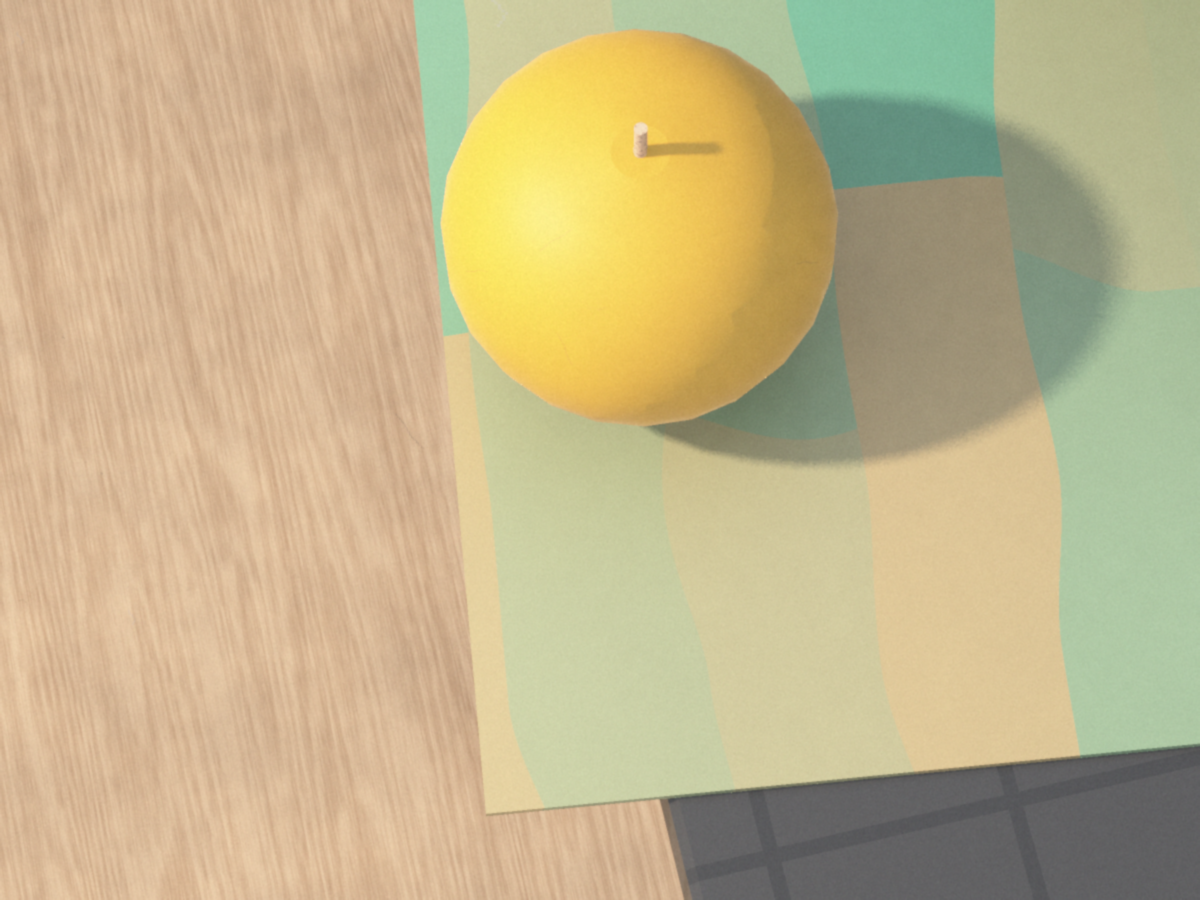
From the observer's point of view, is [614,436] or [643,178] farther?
[614,436]

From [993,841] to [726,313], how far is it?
0.118 m

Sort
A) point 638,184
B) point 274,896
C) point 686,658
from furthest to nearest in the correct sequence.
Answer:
1. point 274,896
2. point 686,658
3. point 638,184

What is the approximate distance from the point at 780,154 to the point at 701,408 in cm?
5.2

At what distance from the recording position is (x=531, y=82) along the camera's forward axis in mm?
621

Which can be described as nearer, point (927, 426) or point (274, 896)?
point (927, 426)

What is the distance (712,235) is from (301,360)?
1.043 meters

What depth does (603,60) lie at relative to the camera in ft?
2.027

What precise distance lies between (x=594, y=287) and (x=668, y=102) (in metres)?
0.038

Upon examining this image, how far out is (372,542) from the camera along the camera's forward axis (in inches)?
63.07

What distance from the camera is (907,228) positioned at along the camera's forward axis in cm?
67.7

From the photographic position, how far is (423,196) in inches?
65.48

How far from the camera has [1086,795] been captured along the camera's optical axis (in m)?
0.640

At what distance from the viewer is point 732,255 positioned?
0.606 metres

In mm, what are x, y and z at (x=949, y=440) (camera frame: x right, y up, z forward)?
(71, 2, 662)

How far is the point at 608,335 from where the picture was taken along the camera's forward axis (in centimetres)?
60.8

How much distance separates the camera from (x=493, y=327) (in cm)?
62.2

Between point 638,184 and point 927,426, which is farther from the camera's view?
point 927,426

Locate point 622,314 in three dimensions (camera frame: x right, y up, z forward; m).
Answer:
(0.004, 0.025, 0.606)

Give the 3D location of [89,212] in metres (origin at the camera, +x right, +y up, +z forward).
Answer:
(-0.260, 0.121, 1.661)

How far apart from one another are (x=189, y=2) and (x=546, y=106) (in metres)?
1.118

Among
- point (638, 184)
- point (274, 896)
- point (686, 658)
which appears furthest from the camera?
point (274, 896)

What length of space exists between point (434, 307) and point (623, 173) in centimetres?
104.3
